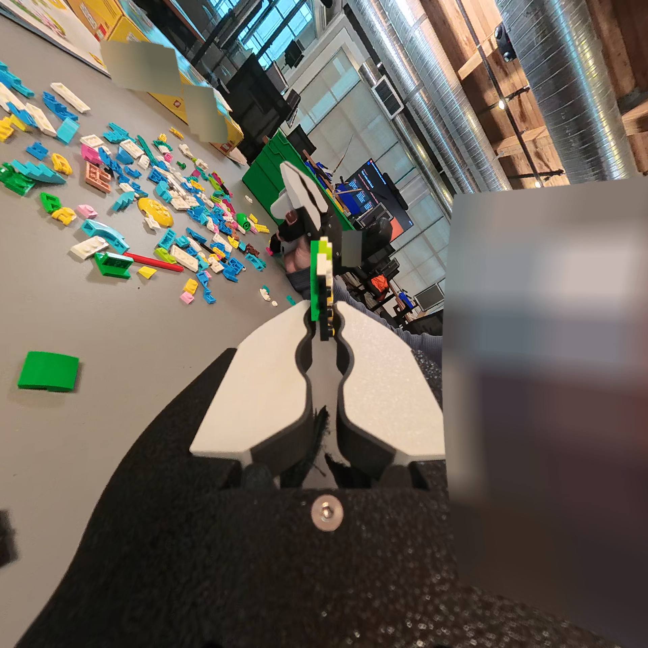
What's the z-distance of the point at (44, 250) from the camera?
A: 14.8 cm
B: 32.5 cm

A

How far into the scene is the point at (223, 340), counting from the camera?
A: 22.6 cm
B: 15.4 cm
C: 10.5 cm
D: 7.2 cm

A

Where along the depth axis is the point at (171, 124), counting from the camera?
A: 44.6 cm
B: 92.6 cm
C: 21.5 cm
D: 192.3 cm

A

